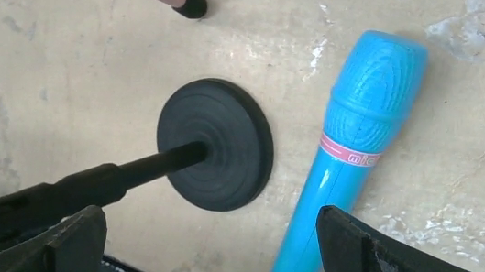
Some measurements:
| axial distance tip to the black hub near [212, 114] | 14.5 centimetres |
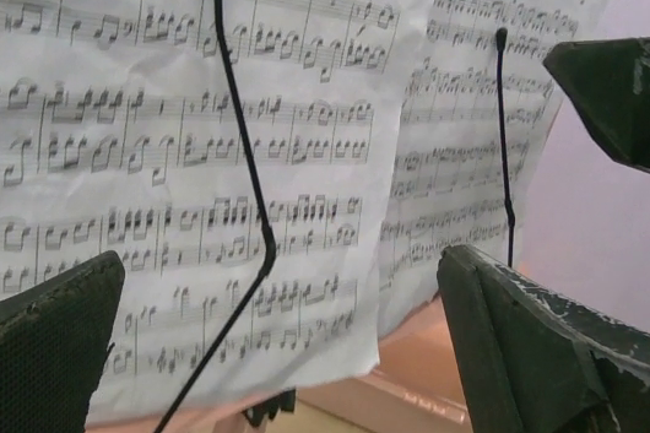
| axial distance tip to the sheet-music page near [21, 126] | 3.0 centimetres |
